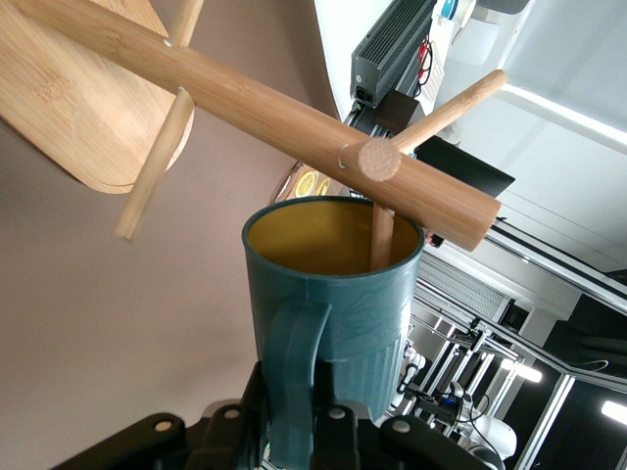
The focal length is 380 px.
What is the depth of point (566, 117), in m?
2.746
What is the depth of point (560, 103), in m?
2.676
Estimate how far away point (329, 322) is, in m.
0.139
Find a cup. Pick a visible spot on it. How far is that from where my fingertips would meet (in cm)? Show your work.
Where the fingertips would meet: at (292, 382), depth ≈ 16.4 cm
Cup: at (320, 305), depth ≈ 13.4 cm
Forward = object depth - fingertip depth = 13.4 - 16.4 = -3.0 cm
Right of the fingertips ≈ 1.2 cm
Down from the fingertips ≈ -3.9 cm
Distance = √(forward² + right² + down²) = √((-3.0)² + 1.2² + (-3.9)²) = 5.1 cm
